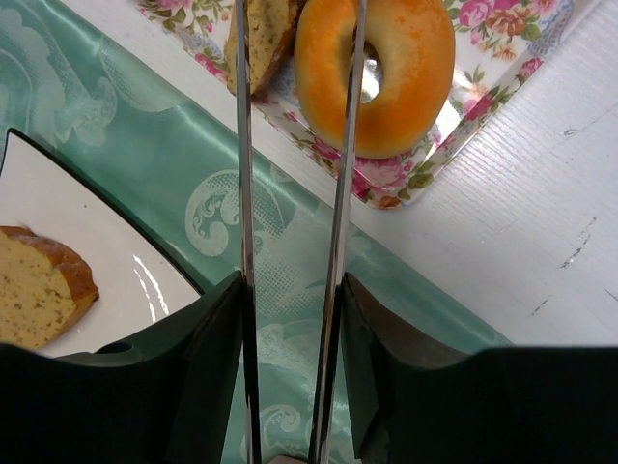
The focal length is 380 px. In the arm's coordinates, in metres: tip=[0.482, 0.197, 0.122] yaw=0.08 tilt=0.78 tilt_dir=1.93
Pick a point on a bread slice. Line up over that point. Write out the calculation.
Bread slice: pixel (48, 289)
Spot straight below the gripper: (339, 241)
Offset right in the image: about -0.214 m
Offset up in the image: about -0.044 m
Image right, in the arm's axes = (cos(yaw), sin(yaw)) = (cos(0.08), sin(0.08)) = (0.997, 0.080)
Image up, in the arm's axes = (-sin(yaw), cos(yaw)) = (-0.080, 0.997)
Move = offset right * image right + offset up * image up = -0.214 * (0.997, 0.080) + (-0.044) * (-0.080, 0.997) = (-0.210, -0.061) m
Goal = tip + move = (0.482, 0.197) + (-0.210, -0.061) = (0.272, 0.136) m
Distance to move = sqrt((-0.210)^2 + (-0.061)^2) = 0.219 m
Lined up before moving (within 0.02 m)? 0.219 >= 0.02, so no
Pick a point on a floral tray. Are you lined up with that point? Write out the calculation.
Floral tray: pixel (507, 38)
Spot straight below the gripper: (339, 241)
Offset right in the image: about 0.089 m
Offset up in the image: about 0.115 m
Image right, in the arm's axes = (cos(yaw), sin(yaw)) = (cos(0.08), sin(0.08)) = (0.997, 0.080)
Image up, in the arm's axes = (-sin(yaw), cos(yaw)) = (-0.080, 0.997)
Move = offset right * image right + offset up * image up = 0.089 * (0.997, 0.080) + 0.115 * (-0.080, 0.997) = (0.080, 0.122) m
Goal = tip + move = (0.482, 0.197) + (0.080, 0.122) = (0.562, 0.319) m
Distance to move = sqrt(0.080^2 + 0.122^2) = 0.146 m
Lined up (within 0.02 m)? 0.146 >= 0.02, so no
